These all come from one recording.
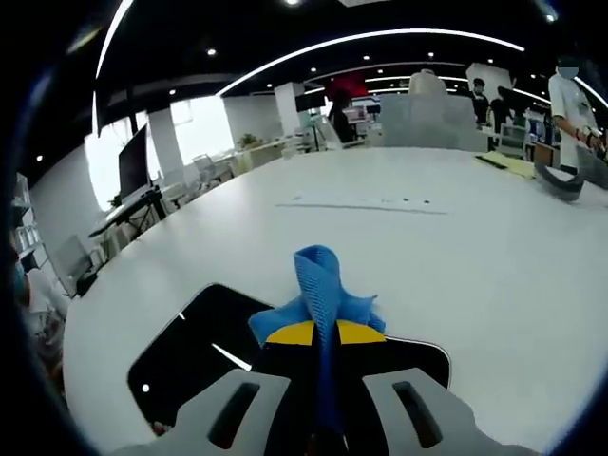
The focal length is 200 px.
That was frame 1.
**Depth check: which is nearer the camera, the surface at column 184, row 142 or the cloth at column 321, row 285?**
The cloth at column 321, row 285, it seems.

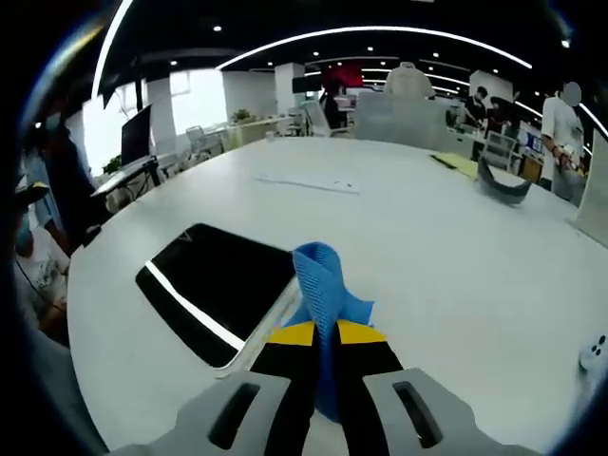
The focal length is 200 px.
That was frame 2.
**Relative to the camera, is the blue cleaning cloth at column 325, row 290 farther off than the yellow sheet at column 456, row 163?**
no

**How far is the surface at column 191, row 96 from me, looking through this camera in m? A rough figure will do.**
3.34 m from the camera.

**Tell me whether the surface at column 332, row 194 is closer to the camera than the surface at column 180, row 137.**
yes

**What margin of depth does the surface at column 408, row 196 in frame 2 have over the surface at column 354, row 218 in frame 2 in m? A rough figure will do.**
The gap is 0.06 m.

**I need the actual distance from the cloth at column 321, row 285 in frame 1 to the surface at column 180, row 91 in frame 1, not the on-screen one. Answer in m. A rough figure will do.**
Around 5.31 m, point to point.

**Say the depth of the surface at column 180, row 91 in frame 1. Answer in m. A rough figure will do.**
2.92 m.

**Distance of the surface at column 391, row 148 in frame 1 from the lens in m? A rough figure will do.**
It's about 0.74 m away.

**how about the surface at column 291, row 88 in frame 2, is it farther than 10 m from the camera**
no

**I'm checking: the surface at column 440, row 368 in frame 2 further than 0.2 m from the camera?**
no

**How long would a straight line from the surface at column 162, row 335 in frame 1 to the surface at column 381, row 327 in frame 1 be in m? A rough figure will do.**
They're about 0.20 m apart.

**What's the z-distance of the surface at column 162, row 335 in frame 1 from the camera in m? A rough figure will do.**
That's 0.13 m.

